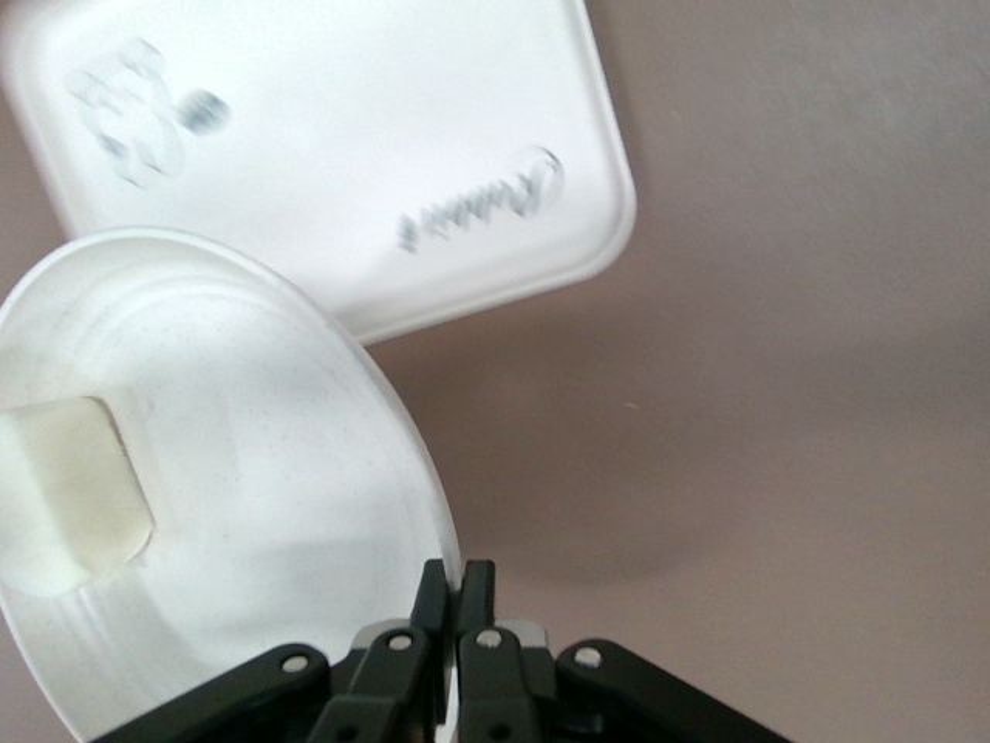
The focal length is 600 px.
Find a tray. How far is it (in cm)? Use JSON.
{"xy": [387, 140], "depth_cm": 28.8}
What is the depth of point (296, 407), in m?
0.163
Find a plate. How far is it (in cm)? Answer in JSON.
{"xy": [279, 511], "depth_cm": 17.5}
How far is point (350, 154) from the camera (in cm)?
29.3
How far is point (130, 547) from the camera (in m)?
0.179
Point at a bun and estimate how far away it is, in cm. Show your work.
Location: (68, 496)
Edge pixels: (76, 398), (76, 588)
Apparent size = 588 - 398 = 190 px
Actual size ≈ 5.4 cm
Distance from the camera = focal length × actual size / apparent size = 600 × 5.4 / 190 = 17.1 cm
